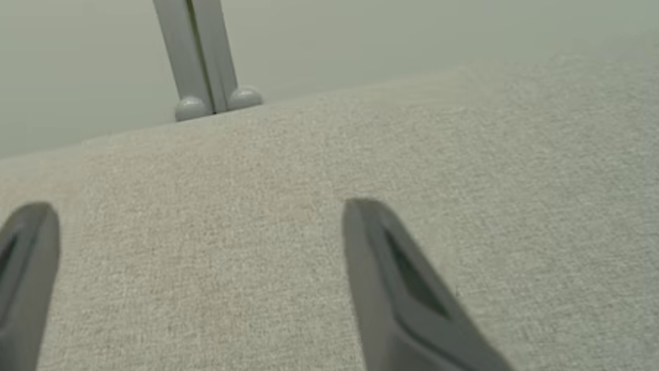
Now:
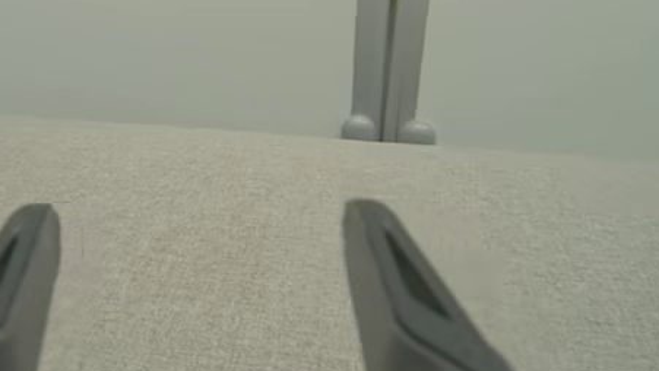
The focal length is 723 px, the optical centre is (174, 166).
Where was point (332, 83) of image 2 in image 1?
[149, 76]
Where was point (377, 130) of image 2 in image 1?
[208, 106]
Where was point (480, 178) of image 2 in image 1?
[257, 131]
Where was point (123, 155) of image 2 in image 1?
out of view
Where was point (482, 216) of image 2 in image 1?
[257, 165]
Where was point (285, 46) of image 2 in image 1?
[99, 51]
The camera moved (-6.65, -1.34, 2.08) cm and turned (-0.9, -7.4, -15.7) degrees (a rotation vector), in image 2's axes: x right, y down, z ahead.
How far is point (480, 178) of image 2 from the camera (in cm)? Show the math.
In image 1: (257, 131)
Lens distortion: small
Corrected for the turn = (257, 131) rotated by (0.9, 7.4, 15.7) degrees = (361, 156)
Shift in x = 361 - 480 = -119 px
Pixels from centre = 361 - 174 = 187 px
Depth = (focal length × move right - pixels from centre × move ahead) / shift = (723 × (-6.65) - 187 × 2.08) / (-119) = (-4807.95 - 388.96) / (-119) = -5196.91 / (-119) = 43.7 cm
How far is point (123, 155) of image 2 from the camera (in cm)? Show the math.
In image 1: out of view, so can't triangulate
Depth ≈ 48.5 cm
